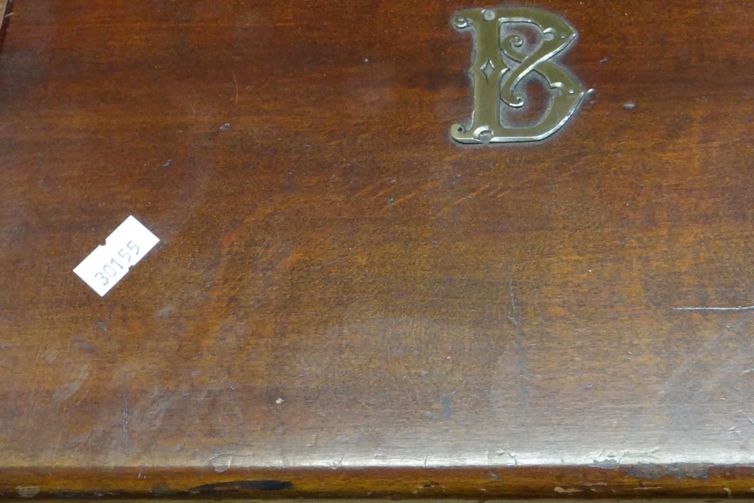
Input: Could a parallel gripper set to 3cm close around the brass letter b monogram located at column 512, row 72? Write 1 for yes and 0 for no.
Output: 0
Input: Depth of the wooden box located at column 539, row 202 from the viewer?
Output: The depth is 45.5cm.
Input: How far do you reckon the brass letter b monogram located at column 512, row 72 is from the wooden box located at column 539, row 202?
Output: Estimated: 4.6cm.
